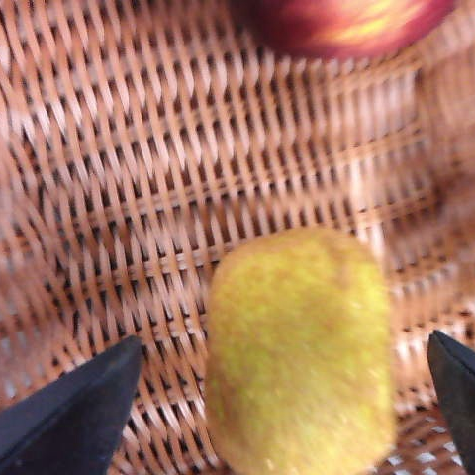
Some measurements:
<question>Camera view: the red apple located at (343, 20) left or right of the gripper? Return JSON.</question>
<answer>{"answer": "right"}</answer>
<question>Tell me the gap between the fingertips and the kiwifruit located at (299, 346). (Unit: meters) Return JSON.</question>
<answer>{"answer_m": 0.018}</answer>
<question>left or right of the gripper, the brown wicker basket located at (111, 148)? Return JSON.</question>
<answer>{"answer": "left"}</answer>
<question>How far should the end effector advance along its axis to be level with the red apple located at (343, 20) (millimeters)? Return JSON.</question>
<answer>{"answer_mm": 16}</answer>
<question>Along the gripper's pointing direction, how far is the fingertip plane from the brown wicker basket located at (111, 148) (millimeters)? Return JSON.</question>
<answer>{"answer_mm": 42}</answer>
